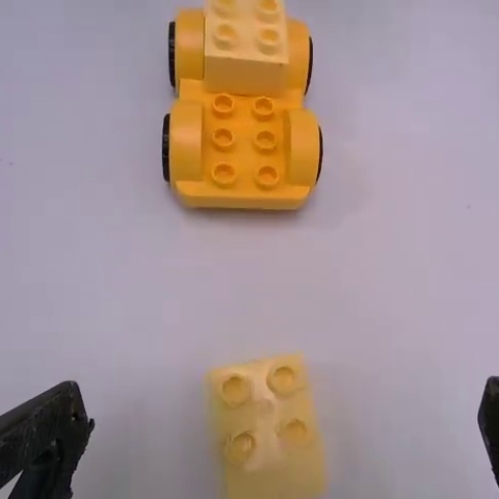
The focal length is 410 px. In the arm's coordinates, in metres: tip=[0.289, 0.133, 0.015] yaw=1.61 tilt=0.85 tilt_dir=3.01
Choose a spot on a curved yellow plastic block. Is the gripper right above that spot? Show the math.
Curved yellow plastic block: pixel (269, 449)
Where the gripper would land: (262, 408)
Gap right in the picture ≈ 0.003 m
Gap up in the picture ≈ -0.012 m
Picture right, in the arm's axes = (cos(yaw), sin(yaw)) = (cos(1.61), sin(1.61)) = (-0.039, 0.999)
Picture up, in the arm's axes = (-sin(yaw), cos(yaw)) = (-0.999, -0.039)
Move = gap right * picture right + gap up * picture up = 0.003 * (-0.039, 0.999) + (-0.012) * (-0.999, -0.039) = (0.012, 0.003) m
Goal = tip + move = (0.289, 0.133) + (0.012, 0.003) = (0.301, 0.136) m
Distance to move = sqrt(0.012^2 + 0.003^2) = 0.012 m
Lined up (within 0.02 m)? 0.012 < 0.02, so yes
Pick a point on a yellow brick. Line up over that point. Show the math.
Yellow brick: pixel (245, 46)
Where the gripper would land: (262, 408)
Gap right in the picture ≈ -0.011 m
Gap up in the picture ≈ 0.129 m
Picture right, in the arm's axes = (cos(yaw), sin(yaw)) = (cos(1.61), sin(1.61)) = (-0.039, 0.999)
Picture up, in the arm's axes = (-sin(yaw), cos(yaw)) = (-0.999, -0.039)
Move = gap right * picture right + gap up * picture up = -0.011 * (-0.039, 0.999) + 0.129 * (-0.999, -0.039) = (-0.128, -0.016) m
Goal = tip + move = (0.289, 0.133) + (-0.128, -0.016) = (0.161, 0.117) m
Distance to move = sqrt((-0.128)^2 + (-0.016)^2) = 0.129 m
Lined up before moving (within 0.02 m)? 0.129 >= 0.02, so no
